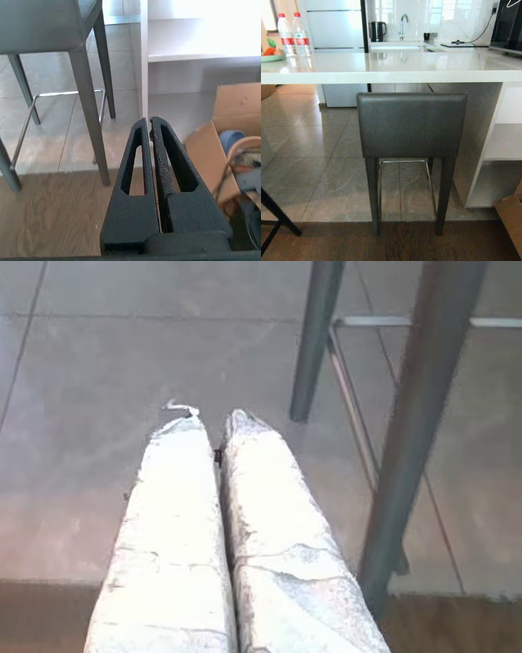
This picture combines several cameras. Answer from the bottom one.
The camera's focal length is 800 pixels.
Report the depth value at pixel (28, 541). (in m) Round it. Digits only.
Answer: 0.97
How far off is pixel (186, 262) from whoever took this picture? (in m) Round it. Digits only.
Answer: 1.55
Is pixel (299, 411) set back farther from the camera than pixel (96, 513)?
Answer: yep
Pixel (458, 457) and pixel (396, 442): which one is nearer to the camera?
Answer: pixel (396, 442)
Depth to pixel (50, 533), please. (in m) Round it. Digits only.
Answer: 0.99
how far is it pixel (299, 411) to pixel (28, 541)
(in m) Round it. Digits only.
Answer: 0.44
